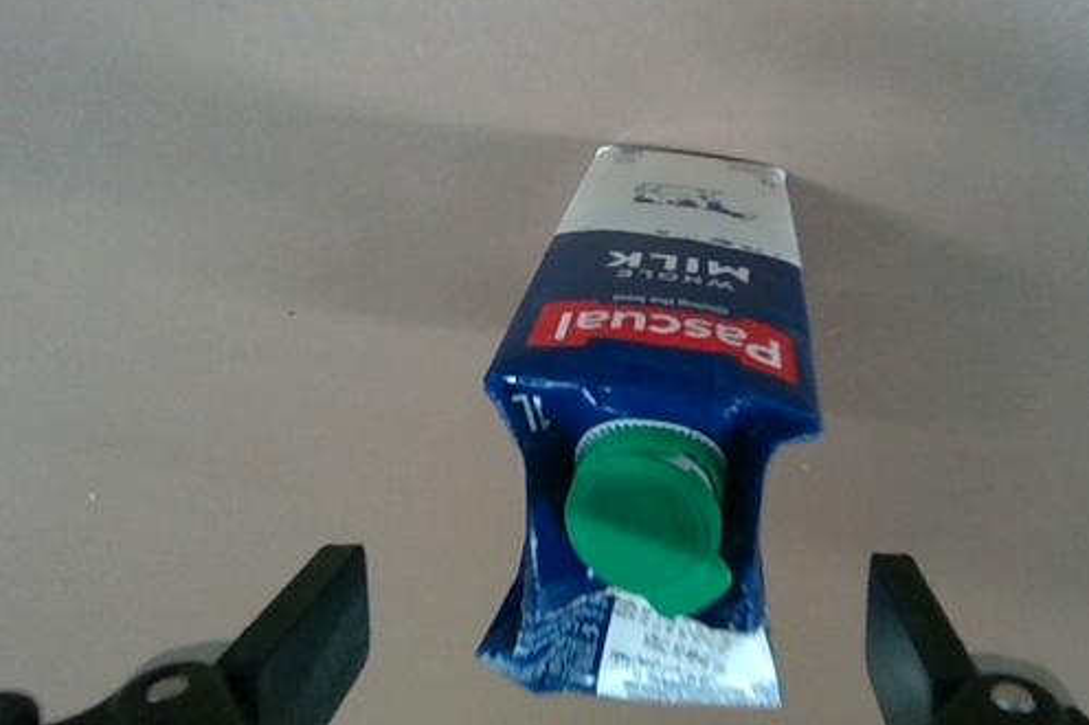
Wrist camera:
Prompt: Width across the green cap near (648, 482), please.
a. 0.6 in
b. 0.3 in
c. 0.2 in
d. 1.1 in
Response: d

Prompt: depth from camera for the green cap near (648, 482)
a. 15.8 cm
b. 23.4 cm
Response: a

